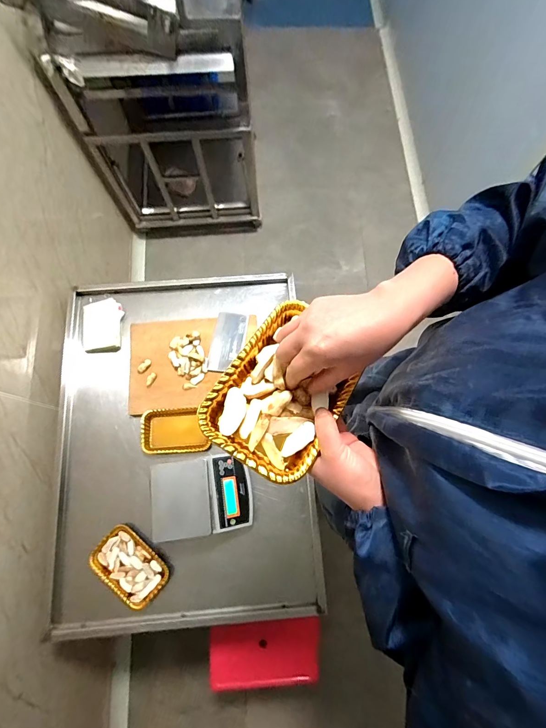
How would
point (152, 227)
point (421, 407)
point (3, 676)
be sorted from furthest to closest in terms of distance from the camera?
point (152, 227) > point (3, 676) > point (421, 407)

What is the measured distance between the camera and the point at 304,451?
0.317m

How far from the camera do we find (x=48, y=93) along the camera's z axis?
45.45 inches

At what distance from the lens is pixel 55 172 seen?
3.765 ft

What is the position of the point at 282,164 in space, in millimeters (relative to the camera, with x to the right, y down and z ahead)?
(65, -1039, 1809)

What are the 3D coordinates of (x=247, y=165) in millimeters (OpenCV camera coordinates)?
(-95, -804, 1414)

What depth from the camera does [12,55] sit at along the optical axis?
1.027 metres

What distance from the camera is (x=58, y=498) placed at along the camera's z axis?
867mm

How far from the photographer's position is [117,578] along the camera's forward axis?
74.0 centimetres

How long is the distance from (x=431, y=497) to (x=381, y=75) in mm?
2690

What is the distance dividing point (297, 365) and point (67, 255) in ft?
3.666

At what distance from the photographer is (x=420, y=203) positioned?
67.57 inches

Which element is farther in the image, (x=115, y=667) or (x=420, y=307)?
(x=115, y=667)

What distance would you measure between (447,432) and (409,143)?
195.6 centimetres

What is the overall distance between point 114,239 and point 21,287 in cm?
68.3

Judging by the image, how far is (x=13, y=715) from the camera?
0.638 meters

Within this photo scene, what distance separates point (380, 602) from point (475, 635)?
0.104 m

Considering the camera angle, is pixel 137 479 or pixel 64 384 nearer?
pixel 137 479

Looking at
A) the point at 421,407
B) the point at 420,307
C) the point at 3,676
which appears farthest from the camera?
the point at 3,676

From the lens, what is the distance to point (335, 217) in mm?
1748

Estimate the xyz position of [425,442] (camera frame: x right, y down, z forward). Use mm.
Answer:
(117, 61, 232)

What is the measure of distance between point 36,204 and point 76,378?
51.8cm

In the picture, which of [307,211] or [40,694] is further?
[307,211]
